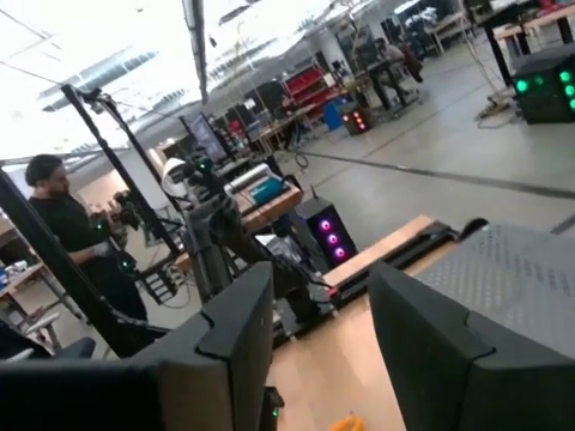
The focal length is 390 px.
1. I need to know: is the spot at pixel <569, 232> nearer the camera than the spot at pixel <399, 392> is? (yes/no)
No.
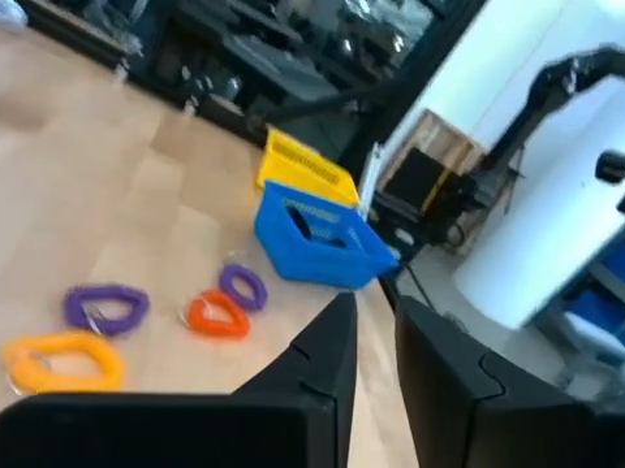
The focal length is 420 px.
2. I need to know: is the spot at pixel <20, 198> nearer the camera than the spot at pixel <567, 133> is? (yes/no)
Yes.
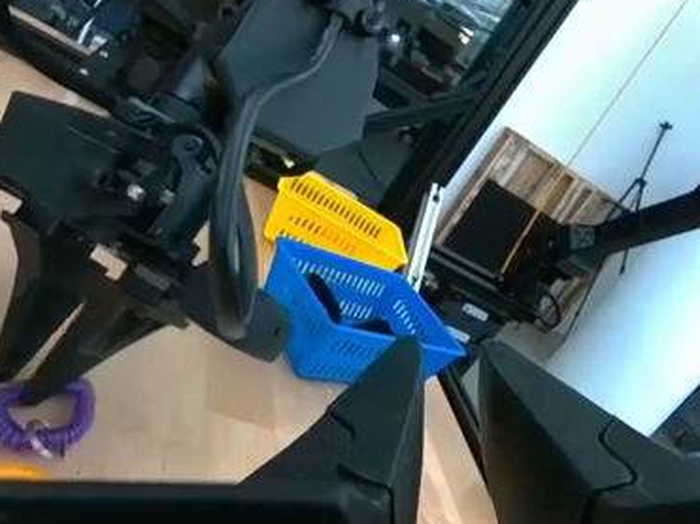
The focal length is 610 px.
3. I need to know: is the spot at pixel <272, 445> nearer the camera than the spot at pixel <297, 319> is? (yes/no)
Yes.
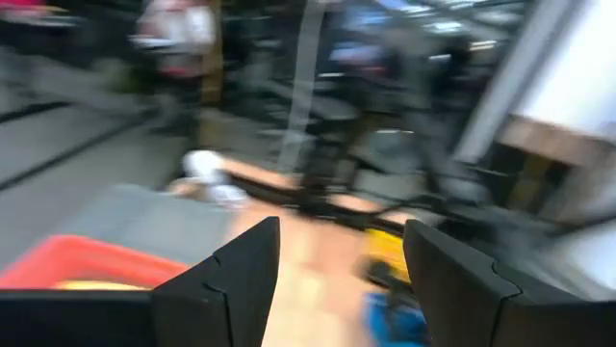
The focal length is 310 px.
4. I need to know: is the spot at pixel <409, 252> nearer the camera than the spot at pixel <163, 329> is? (yes/no)
No.
